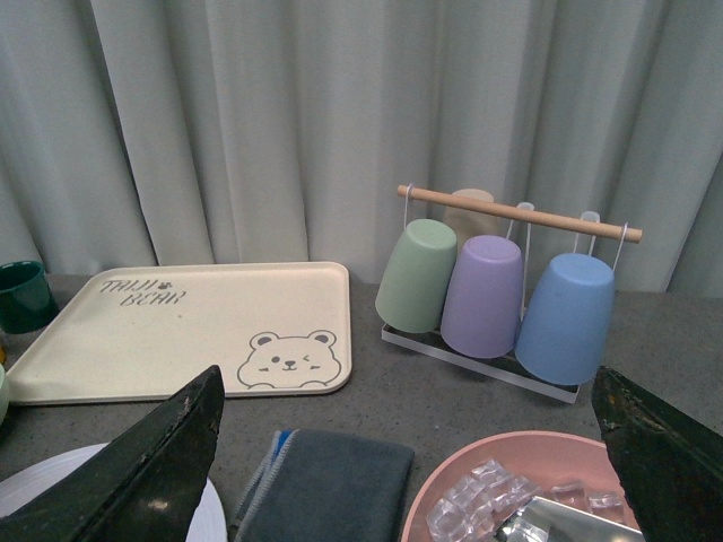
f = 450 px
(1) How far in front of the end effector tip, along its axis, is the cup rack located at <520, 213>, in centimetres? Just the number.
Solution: 36
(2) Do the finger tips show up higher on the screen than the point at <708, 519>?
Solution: yes
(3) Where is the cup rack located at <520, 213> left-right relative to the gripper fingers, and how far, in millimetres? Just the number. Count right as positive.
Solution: 156
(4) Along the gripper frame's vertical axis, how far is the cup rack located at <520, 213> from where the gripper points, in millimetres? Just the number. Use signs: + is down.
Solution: 109
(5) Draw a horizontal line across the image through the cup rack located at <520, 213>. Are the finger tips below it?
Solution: yes
